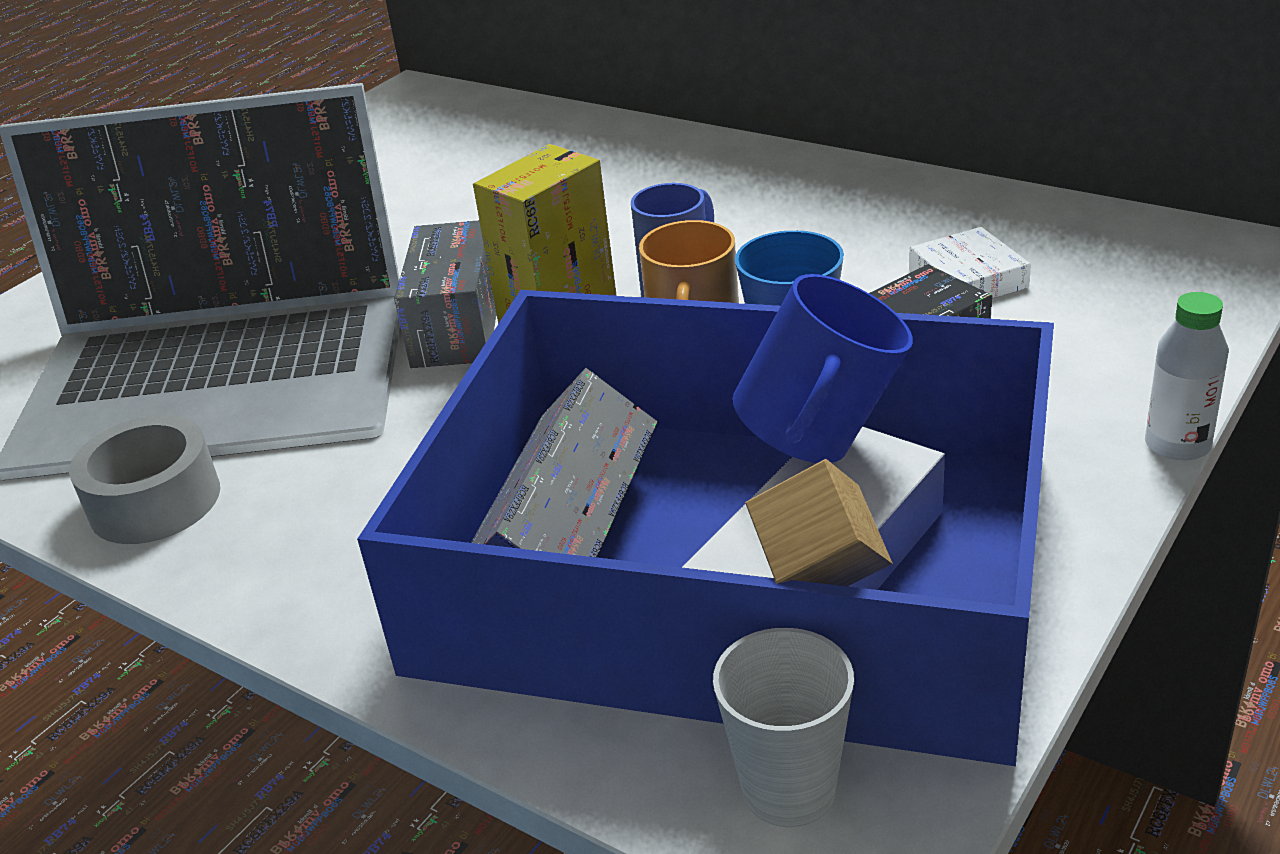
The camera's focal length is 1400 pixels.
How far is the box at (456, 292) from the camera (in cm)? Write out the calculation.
Physical span ~ 8.6 cm
Edges: (395, 303), (490, 286)
Apparent span = sqrt((490 - 395)**2 + (303 - 286)**2) = 97 px
Depth = focal length * physical span / apparent span = 1400 * 8.6 / 97 = 124.1 cm
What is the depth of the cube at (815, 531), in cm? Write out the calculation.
Physical span ~ 6.9 cm
Edges: (792, 477), (839, 585)
Apparent span = sqrt((839 - 792)**2 + (585 - 477)**2) = 118 px
Depth = focal length * physical span / apparent span = 1400 * 6.9 / 118 = 81.9 cm
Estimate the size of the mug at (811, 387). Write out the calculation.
Physical span ~ 13.0 cm
Edges: (778, 449), (865, 291)
Apparent span = sqrt((865 - 778)**2 + (449 - 291)**2) = 180 px
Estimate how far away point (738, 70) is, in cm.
153.5
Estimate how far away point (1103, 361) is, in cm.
114.5
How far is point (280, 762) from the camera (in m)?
1.934
